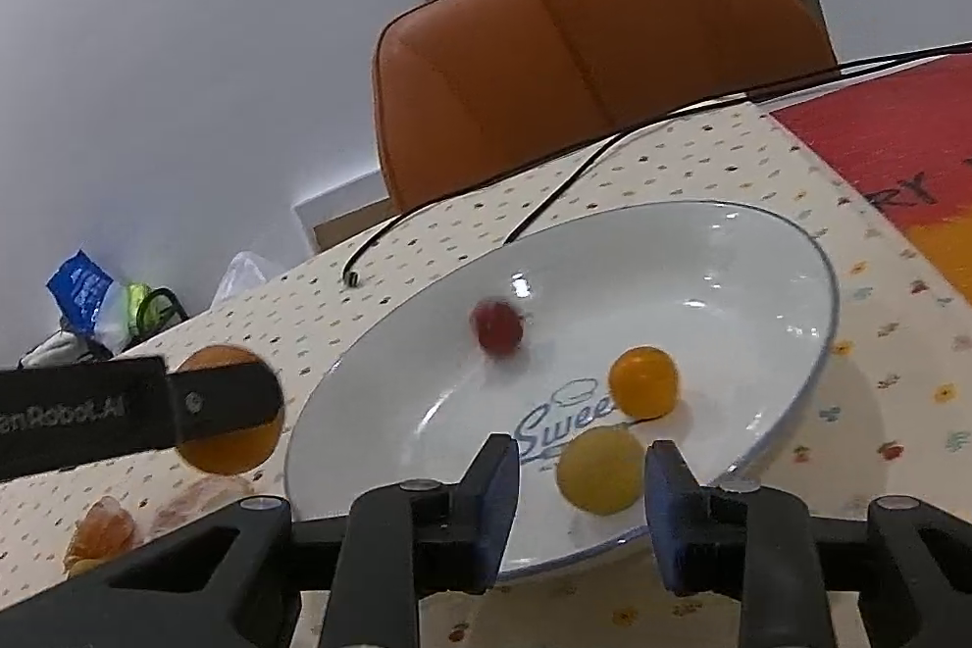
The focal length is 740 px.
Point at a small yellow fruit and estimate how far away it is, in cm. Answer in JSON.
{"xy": [603, 461], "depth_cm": 20.5}
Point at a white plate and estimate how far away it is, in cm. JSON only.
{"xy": [729, 288], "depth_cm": 28.0}
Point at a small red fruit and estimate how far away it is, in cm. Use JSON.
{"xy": [494, 319], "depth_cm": 31.6}
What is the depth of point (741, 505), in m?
0.095
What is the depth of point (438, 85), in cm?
64.2
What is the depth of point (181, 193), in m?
1.711
